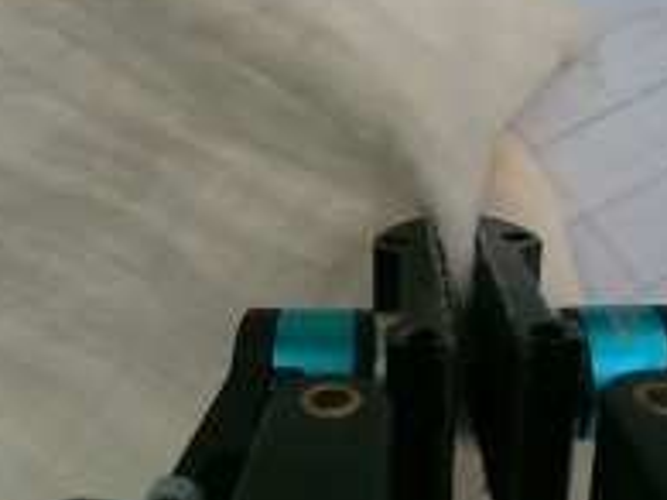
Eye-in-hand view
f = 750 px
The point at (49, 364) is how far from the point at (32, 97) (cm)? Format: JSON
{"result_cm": 6.4}
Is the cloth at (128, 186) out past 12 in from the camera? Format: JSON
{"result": false}
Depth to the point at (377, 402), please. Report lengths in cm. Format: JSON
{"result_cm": 6.8}
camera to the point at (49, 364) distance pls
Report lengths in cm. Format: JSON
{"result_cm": 14.2}
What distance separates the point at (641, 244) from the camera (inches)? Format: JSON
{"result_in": 5.7}
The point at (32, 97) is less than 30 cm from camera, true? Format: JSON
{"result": true}
